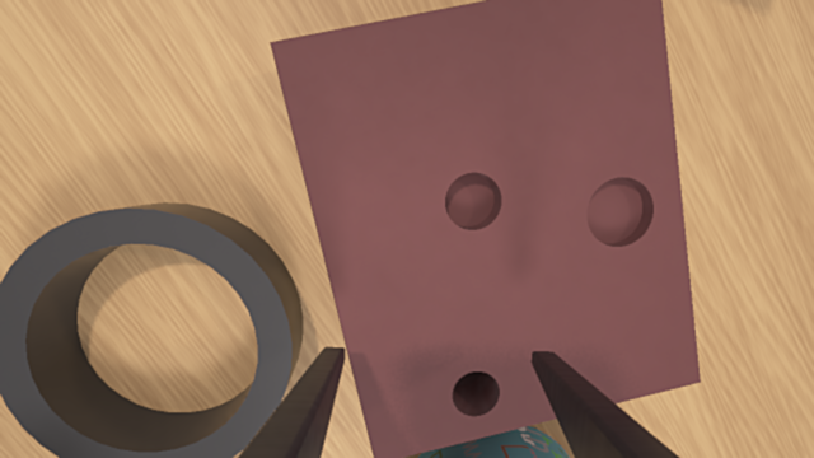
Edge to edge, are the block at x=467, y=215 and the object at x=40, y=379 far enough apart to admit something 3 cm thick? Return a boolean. False
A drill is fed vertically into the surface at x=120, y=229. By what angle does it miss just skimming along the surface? About 90°.
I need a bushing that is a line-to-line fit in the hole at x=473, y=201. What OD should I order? About 2 cm.
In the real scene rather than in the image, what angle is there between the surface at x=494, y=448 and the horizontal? About 90°.
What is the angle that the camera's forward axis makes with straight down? About 10°.
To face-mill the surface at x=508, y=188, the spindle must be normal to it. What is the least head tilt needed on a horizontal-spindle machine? About 89°.
